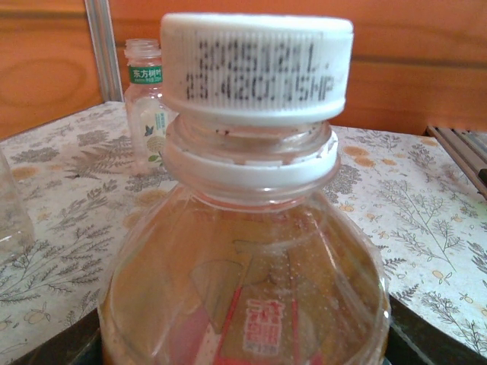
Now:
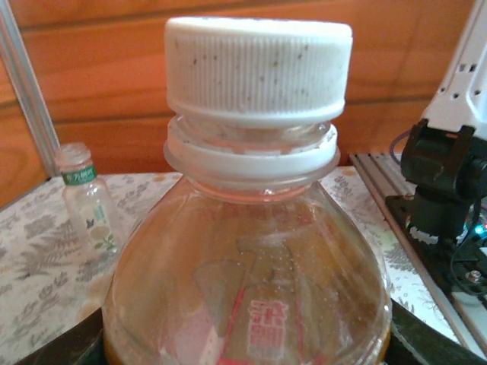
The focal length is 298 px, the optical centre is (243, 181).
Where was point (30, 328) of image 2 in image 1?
[76, 222]
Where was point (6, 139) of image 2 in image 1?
[70, 51]
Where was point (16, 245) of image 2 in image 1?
[68, 150]
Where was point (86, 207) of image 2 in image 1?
[148, 111]
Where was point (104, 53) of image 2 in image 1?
out of view
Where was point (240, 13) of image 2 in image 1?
out of view
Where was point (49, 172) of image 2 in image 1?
[104, 97]
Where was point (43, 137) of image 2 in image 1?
[104, 58]
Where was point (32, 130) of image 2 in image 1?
[95, 49]
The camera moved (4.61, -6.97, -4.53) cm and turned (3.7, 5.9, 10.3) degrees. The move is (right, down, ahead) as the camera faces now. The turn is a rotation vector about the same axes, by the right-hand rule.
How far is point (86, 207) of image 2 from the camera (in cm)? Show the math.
Match in image 1: (148, 111)
Lens distortion: small
With the camera's turn undone = (148, 111) rotated by (-3.7, -5.9, -10.3) degrees = (105, 150)
Parallax in y = 150 - 207 = -57 px
Pixels from centre = 150 - 181 = -31 px
Depth = (focal length · move down - pixels from centre · move ahead) / parallax = (298 · (-6.97) - (-31) · (-4.53)) / (-57) = (-2077.06 - 140.43) / (-57) = -2217.49 / (-57) = 38.9 cm
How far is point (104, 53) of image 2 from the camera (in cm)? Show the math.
Match in image 1: out of view, so can't triangulate
Depth ≈ 63.1 cm
